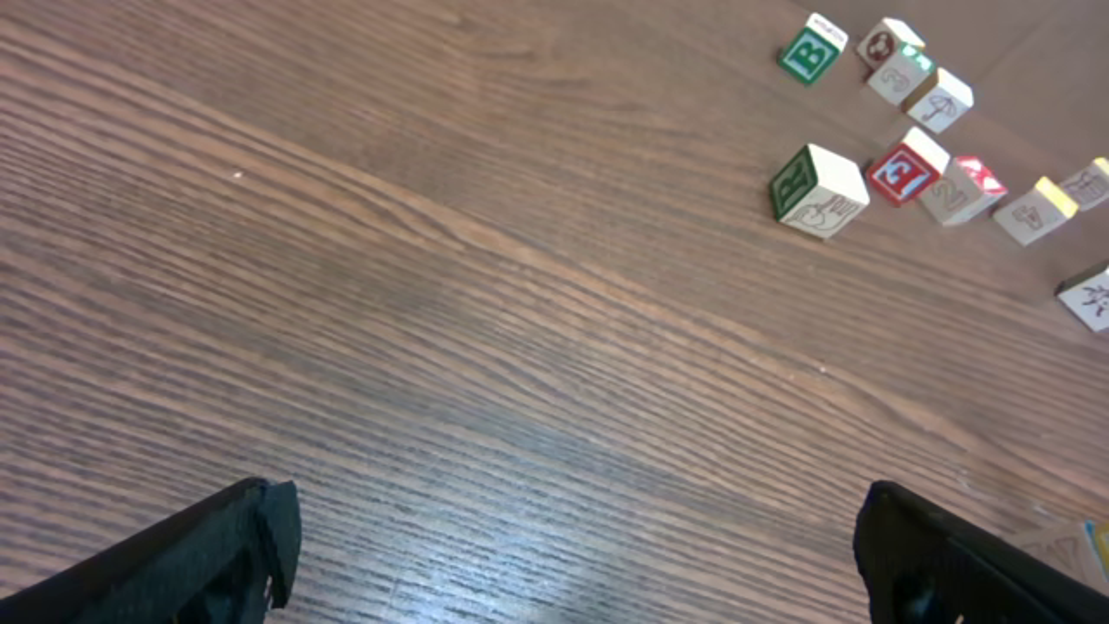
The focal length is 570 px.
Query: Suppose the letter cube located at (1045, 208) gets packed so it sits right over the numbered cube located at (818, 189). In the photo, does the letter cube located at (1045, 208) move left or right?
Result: left
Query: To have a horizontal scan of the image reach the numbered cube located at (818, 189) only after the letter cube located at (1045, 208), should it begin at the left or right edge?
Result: right
